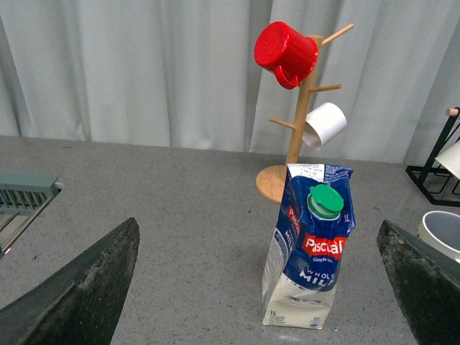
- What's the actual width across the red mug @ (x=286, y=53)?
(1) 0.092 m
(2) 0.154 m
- 1
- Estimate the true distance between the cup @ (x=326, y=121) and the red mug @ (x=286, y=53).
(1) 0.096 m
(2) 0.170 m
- 2
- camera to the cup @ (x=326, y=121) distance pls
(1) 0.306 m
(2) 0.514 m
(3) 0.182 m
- 2
